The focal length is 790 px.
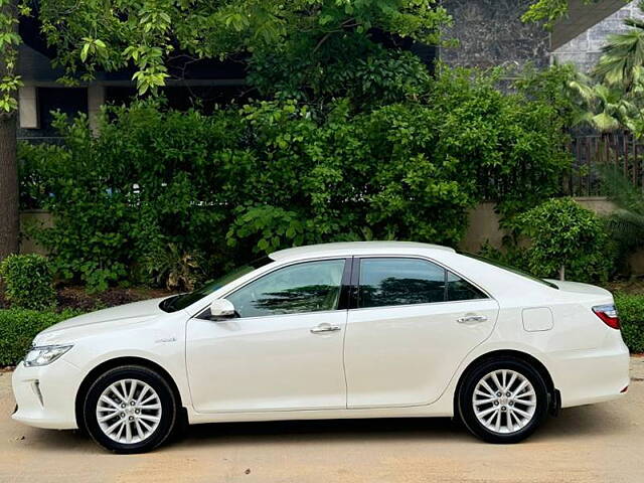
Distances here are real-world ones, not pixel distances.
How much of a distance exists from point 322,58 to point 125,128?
317 cm

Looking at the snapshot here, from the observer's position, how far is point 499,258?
1087 centimetres

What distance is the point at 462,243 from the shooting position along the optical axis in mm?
11047

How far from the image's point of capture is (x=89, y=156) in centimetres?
1063

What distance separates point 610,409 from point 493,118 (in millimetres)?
4689

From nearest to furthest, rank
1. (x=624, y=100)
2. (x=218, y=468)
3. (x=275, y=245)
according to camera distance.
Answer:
(x=218, y=468), (x=275, y=245), (x=624, y=100)

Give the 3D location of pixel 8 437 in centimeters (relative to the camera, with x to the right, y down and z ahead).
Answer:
(-250, 156, 629)

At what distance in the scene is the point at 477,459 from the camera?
555 centimetres

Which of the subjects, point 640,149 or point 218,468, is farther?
point 640,149

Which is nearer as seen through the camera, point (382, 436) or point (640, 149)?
point (382, 436)

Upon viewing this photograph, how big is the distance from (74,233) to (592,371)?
715cm

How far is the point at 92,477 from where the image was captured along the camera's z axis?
17.4 ft

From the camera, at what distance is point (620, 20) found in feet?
125

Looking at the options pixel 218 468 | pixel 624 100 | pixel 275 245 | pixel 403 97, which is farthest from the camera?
pixel 624 100

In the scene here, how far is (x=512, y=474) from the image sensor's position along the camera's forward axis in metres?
5.23

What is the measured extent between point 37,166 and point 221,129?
2611 millimetres

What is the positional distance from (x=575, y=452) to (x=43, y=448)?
156 inches

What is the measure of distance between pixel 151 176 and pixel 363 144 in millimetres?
2843

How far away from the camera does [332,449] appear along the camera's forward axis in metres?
5.84

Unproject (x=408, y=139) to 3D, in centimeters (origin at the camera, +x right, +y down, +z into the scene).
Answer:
(110, -131, 1010)

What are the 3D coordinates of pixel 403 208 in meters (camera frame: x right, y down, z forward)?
(1.04, -0.42, 10.15)

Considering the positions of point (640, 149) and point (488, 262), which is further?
point (640, 149)

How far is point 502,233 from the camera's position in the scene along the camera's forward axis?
36.4 ft
